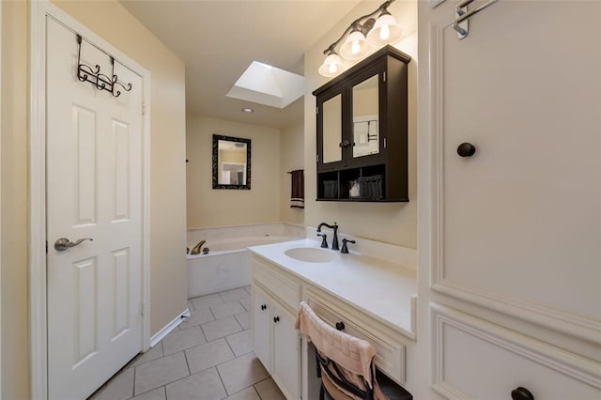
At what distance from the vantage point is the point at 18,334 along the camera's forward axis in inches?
44.1

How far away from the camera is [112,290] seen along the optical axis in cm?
158

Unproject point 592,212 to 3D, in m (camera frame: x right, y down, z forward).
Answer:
(0.52, 0.02, 0.43)

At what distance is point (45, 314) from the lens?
3.98ft

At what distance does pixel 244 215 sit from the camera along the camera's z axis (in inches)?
160

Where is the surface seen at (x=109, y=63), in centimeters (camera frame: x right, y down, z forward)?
(-123, -88, 153)

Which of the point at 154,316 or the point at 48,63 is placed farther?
the point at 154,316

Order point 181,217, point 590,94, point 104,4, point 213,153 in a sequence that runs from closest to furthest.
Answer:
1. point 590,94
2. point 104,4
3. point 181,217
4. point 213,153

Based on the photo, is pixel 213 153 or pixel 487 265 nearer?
pixel 487 265

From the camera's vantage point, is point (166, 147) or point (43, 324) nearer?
point (43, 324)

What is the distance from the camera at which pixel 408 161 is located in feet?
4.45

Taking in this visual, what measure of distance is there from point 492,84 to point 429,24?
10.4 inches

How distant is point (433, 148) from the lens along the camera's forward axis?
2.15 feet

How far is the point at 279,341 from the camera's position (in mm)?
1375

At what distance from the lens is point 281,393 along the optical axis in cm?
147

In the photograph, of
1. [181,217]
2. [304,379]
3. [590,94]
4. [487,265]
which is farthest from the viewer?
[181,217]

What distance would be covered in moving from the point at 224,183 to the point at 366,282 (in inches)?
127

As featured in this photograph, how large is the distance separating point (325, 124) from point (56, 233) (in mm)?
1721

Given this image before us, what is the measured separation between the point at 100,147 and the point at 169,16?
1060 millimetres

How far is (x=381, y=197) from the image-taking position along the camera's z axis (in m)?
1.34

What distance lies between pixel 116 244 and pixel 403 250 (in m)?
1.84

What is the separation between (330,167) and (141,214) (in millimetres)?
1455

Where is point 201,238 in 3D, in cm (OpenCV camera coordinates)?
(-151, 58, 364)
